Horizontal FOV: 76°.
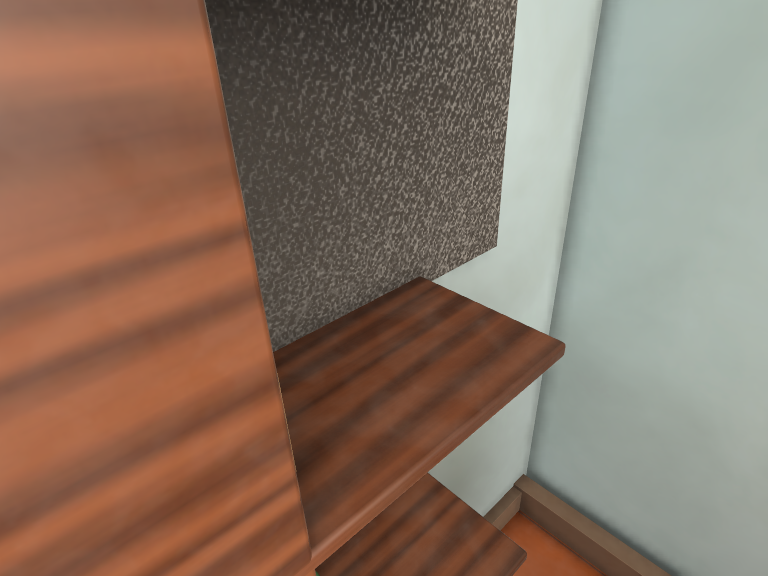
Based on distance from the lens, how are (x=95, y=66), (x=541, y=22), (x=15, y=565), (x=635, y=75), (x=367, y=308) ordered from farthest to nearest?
(x=635, y=75), (x=541, y=22), (x=367, y=308), (x=15, y=565), (x=95, y=66)

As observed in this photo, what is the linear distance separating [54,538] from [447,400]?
339mm

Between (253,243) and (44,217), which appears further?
(253,243)

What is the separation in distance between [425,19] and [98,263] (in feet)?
1.575

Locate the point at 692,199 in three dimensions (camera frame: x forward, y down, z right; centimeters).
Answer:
(86.5, -15.4, 53.9)

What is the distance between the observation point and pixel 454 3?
0.562 m

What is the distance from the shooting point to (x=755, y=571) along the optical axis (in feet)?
3.423

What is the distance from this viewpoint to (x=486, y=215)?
2.491ft

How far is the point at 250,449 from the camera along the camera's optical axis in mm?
275

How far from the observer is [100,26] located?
16.1 cm

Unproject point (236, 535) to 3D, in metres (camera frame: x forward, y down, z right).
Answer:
(0.292, 0.146, -0.087)

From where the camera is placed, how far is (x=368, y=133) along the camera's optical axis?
54.4cm

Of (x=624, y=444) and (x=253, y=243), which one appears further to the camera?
(x=624, y=444)

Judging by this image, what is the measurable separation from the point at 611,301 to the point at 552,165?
0.331 metres

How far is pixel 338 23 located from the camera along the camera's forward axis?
18.55 inches

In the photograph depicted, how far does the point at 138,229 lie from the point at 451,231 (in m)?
0.558

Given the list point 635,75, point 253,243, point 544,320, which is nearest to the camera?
point 253,243

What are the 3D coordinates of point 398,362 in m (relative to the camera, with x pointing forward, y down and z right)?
(0.537, 0.081, 0.016)

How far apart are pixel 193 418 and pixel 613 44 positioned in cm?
93.4

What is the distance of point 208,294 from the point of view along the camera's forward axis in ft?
0.731

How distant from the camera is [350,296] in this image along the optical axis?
616mm

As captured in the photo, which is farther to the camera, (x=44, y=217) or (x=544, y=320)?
(x=544, y=320)

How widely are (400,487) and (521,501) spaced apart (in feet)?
3.865
